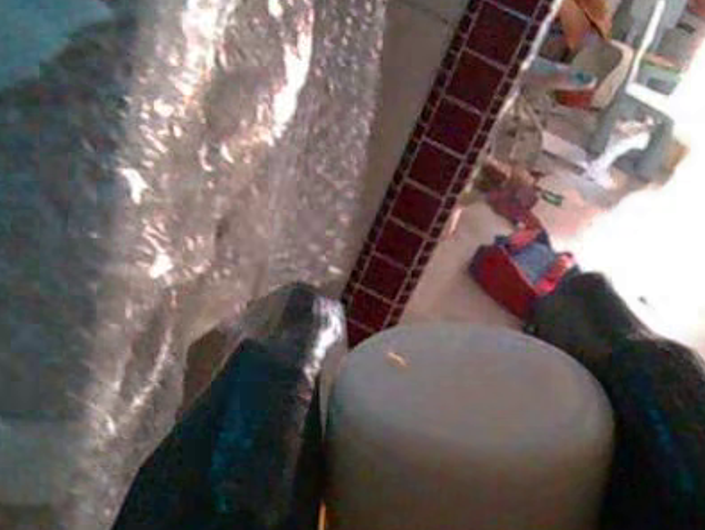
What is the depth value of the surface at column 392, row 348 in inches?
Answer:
3 in
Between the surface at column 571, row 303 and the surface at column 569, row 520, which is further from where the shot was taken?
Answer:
the surface at column 571, row 303
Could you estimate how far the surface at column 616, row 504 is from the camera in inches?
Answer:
3 in
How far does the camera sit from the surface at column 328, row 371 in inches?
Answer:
3 in
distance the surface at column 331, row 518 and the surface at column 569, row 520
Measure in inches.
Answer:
1 in
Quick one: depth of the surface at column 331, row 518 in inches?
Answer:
3 in
